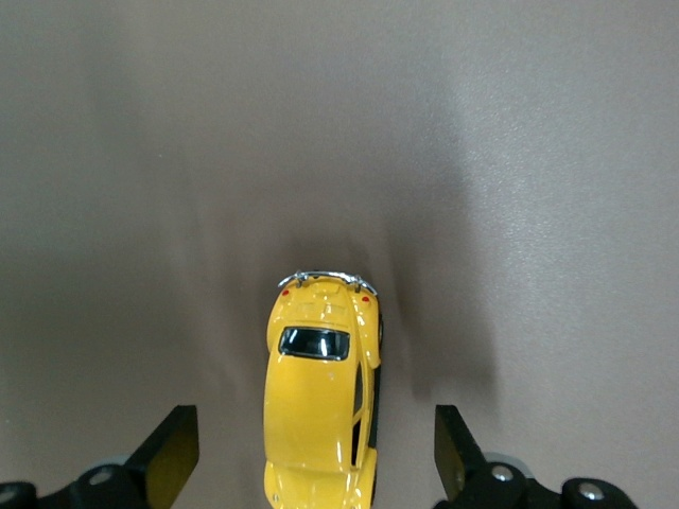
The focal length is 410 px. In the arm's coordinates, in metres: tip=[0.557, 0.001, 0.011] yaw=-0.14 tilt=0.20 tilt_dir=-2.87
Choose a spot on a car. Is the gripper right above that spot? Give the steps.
Car: pixel (320, 399)
Going straight down, the gripper lands at: (317, 414)
Gap right in the picture ~ 0.005 m
Gap up in the picture ~ 0.014 m
Picture right, in the arm's axes = (cos(yaw), sin(yaw)) = (cos(-0.14), sin(-0.14)) = (0.990, -0.140)
Picture up, in the arm's axes = (-sin(yaw), cos(yaw)) = (0.140, 0.990)
Move = gap right * picture right + gap up * picture up = 0.005 * (0.990, -0.140) + 0.014 * (0.140, 0.990) = (0.007, 0.013) m
Target = tip + move = (0.557, 0.001) + (0.007, 0.013) = (0.564, 0.014) m
Distance to move = sqrt(0.007**2 + 0.013**2) = 0.015 m
Lined up (within 0.02 m)? 0.015 < 0.02, so yes
